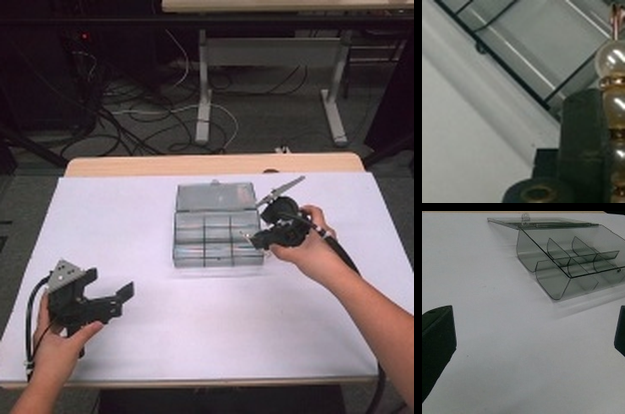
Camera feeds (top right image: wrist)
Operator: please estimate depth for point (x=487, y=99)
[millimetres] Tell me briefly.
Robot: Point (x=487, y=99) has a depth from the camera of 214 millimetres.
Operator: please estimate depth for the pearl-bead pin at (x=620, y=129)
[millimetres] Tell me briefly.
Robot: The pearl-bead pin at (x=620, y=129) has a depth from the camera of 93 millimetres.
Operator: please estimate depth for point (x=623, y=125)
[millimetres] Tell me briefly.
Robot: Point (x=623, y=125) has a depth from the camera of 92 millimetres.
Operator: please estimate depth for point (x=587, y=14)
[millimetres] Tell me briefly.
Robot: Point (x=587, y=14) has a depth from the camera of 215 millimetres.
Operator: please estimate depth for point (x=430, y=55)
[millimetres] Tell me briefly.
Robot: Point (x=430, y=55) has a depth from the camera of 227 millimetres.
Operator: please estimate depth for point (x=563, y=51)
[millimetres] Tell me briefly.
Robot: Point (x=563, y=51) has a depth from the camera of 212 millimetres.
